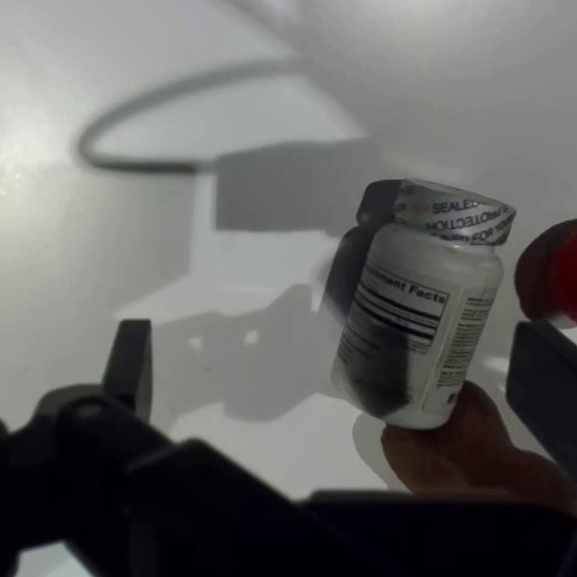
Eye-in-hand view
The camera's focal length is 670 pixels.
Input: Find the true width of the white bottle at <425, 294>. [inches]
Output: 1.7 in
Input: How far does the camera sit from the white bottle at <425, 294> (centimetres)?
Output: 22.4 cm
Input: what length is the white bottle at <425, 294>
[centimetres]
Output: 8.5 cm
